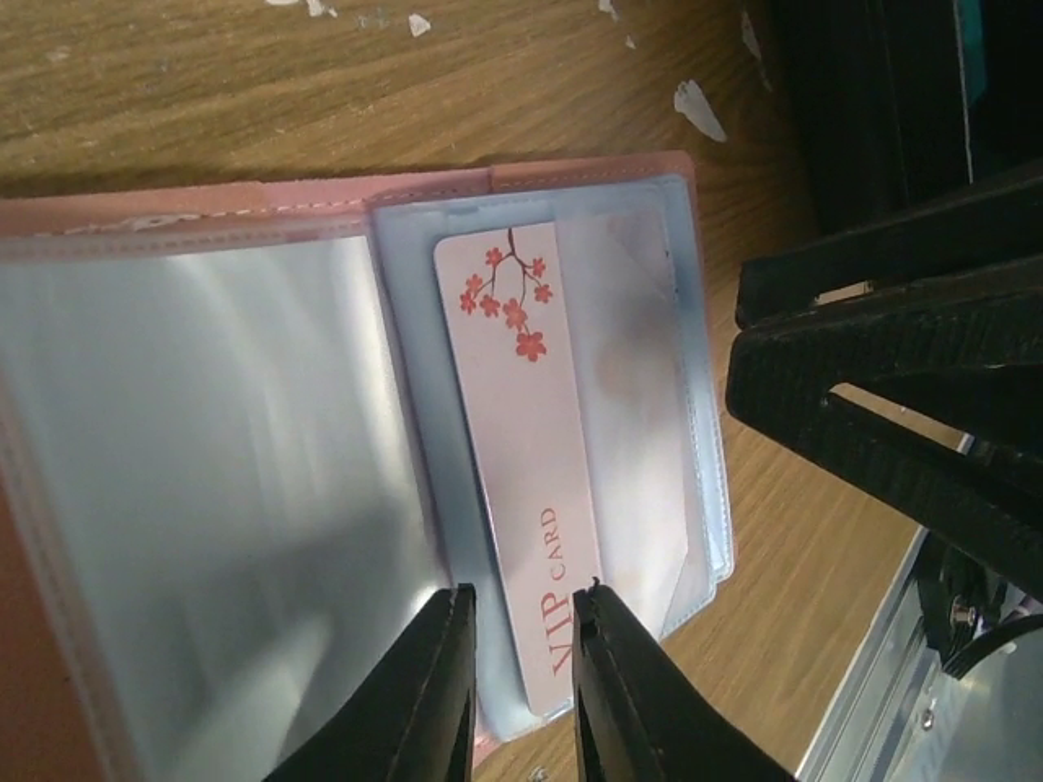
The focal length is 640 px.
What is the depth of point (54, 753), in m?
0.077
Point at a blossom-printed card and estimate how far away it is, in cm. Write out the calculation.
Position in the image: (497, 276)
Opposite edges: (493, 231), (558, 706)
Apparent size = sqrt((558 - 493)^2 + (706 - 231)^2) = 479 px
Actual size: about 8.8 cm
Distance from the camera = focal length * actual size / apparent size = 640 * 8.8 / 479 = 11.8 cm
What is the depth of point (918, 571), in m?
0.285
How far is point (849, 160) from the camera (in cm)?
17.0
